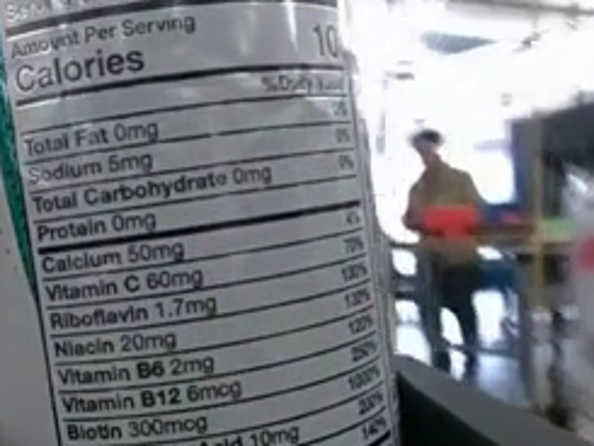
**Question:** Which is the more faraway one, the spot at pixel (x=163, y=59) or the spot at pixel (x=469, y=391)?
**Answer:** the spot at pixel (x=469, y=391)

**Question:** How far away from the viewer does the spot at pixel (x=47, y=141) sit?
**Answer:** 74 millimeters

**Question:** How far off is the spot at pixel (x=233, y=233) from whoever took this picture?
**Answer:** 77 millimeters

